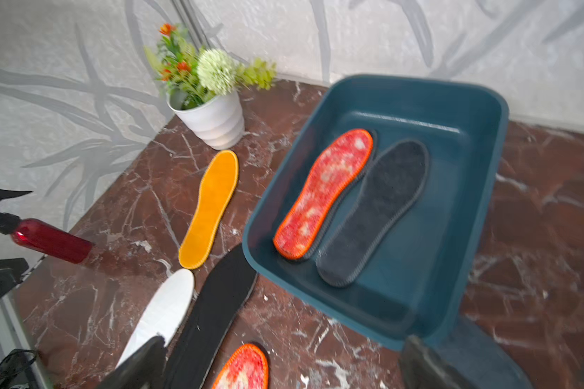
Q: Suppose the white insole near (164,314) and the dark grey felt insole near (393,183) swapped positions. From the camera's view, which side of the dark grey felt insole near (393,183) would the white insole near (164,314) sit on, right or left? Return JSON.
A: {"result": "right"}
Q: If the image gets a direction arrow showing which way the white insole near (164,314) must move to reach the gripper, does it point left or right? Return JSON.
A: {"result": "right"}
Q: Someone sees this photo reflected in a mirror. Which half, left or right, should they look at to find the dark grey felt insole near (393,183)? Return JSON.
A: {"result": "left"}
